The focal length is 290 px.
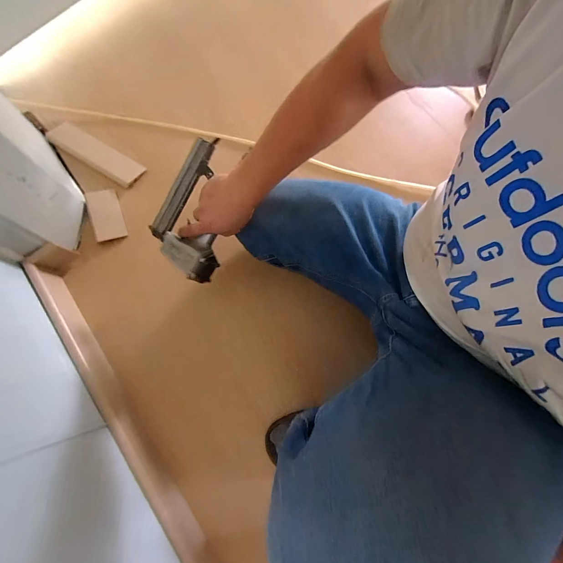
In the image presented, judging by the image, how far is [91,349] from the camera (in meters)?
0.60

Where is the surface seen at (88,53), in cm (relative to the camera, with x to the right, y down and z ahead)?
(-61.2, -72.2, 93.4)

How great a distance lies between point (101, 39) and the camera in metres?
0.94

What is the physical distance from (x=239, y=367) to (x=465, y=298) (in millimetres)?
486

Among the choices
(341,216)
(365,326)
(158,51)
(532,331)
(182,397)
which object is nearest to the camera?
(532,331)

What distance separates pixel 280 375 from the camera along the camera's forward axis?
64.0cm

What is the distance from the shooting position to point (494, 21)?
0.21 m

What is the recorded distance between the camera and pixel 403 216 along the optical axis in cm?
50.6

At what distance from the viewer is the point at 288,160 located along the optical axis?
0.43 m

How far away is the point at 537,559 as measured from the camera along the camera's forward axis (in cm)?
19.7

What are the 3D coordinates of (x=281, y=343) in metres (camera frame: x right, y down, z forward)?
(0.001, 0.141, 0.666)

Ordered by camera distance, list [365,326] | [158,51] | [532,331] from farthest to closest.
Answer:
[158,51], [365,326], [532,331]

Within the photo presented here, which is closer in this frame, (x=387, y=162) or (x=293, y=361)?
(x=293, y=361)

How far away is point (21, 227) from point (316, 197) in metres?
0.54

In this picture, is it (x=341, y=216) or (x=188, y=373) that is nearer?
(x=341, y=216)

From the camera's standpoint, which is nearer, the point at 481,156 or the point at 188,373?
the point at 481,156

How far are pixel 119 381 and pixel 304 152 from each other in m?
0.56

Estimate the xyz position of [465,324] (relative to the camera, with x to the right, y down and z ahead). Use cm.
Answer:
(16.4, 3.8, 26.3)

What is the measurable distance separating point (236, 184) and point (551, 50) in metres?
0.36

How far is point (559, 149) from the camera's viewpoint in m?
0.18

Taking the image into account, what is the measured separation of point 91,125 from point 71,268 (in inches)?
15.82

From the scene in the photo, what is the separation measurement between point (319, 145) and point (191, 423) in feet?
1.82

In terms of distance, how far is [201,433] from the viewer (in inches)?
22.67
